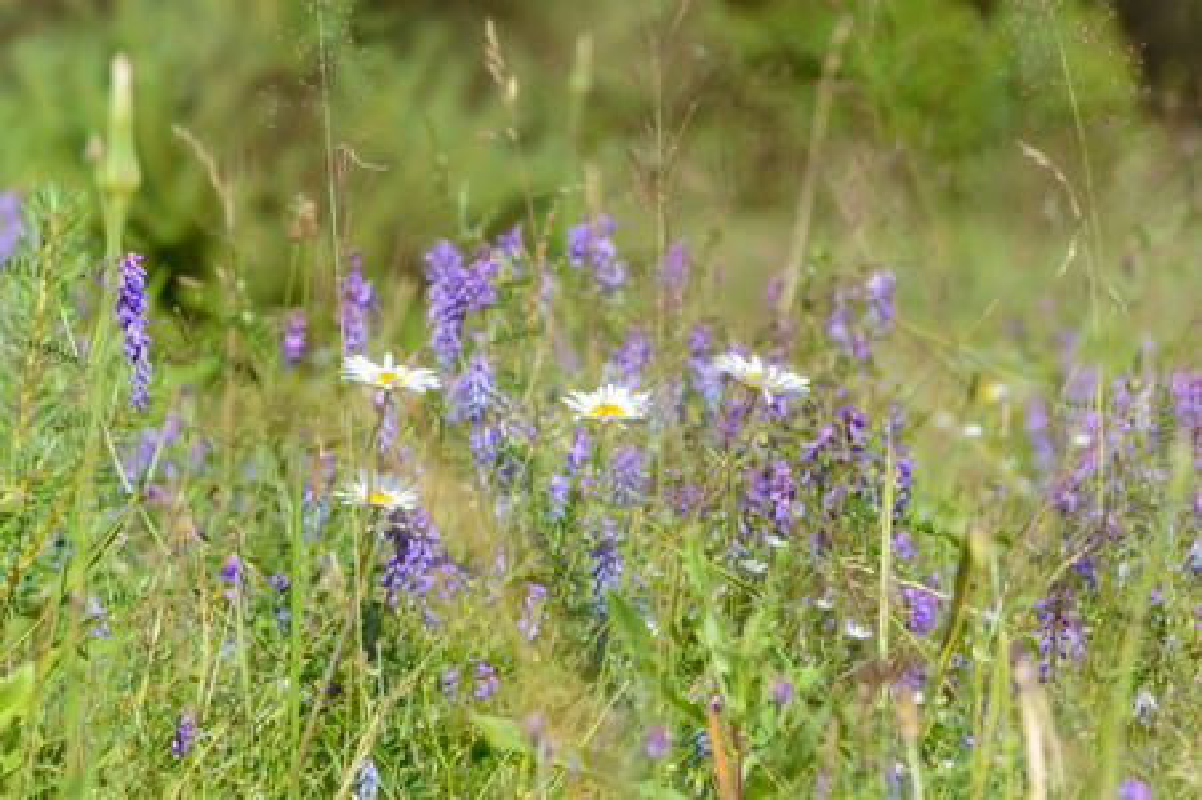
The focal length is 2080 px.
true length of the clump of purple flowers @ column 134, row 326: 7.1 centimetres
the daisy flower head @ column 760, row 374 span: 4.6 centimetres
the white daisy flower @ column 387, row 374 overall length: 4.5 centimetres
